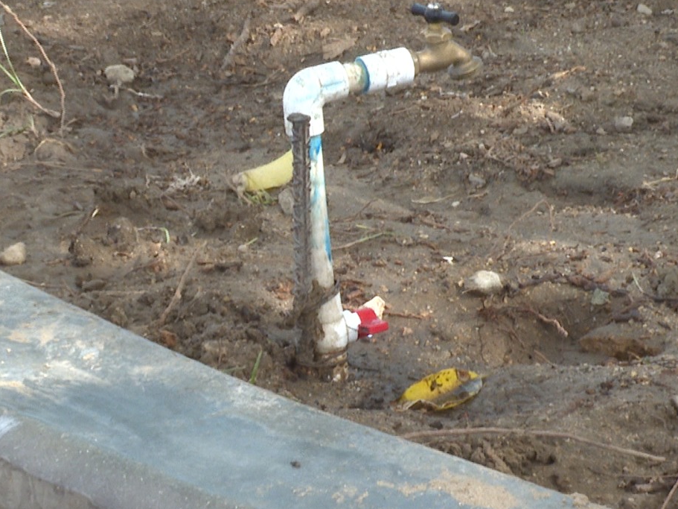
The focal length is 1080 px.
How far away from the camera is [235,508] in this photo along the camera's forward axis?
145 centimetres

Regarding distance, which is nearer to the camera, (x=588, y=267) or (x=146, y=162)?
(x=588, y=267)

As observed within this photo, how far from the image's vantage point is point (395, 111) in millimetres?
4501

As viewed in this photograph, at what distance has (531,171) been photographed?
397cm

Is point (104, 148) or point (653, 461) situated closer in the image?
point (653, 461)

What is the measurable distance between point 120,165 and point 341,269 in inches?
54.2

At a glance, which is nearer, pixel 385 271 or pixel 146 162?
pixel 385 271

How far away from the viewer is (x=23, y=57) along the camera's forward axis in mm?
5023

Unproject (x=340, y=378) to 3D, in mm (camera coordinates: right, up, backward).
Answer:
(5, -319, -2797)

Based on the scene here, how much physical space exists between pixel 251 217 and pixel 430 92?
133 cm

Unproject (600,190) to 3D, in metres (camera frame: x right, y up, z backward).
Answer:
(0.94, 0.23, -3.84)

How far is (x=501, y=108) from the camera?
4.43 metres

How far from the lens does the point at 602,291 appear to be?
3161 mm

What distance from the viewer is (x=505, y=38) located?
513cm

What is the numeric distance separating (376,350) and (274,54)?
8.58ft

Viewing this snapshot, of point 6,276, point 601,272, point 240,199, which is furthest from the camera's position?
point 240,199

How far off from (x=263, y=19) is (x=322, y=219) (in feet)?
10.2

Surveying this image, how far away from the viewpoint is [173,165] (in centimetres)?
437

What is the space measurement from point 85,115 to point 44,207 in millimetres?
1031

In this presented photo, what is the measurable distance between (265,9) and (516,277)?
281cm

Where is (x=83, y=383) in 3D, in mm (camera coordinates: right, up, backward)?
(-413, -209, -1784)

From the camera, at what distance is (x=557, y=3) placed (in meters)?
5.50

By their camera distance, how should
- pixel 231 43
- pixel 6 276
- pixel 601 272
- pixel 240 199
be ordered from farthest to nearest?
pixel 231 43
pixel 240 199
pixel 601 272
pixel 6 276
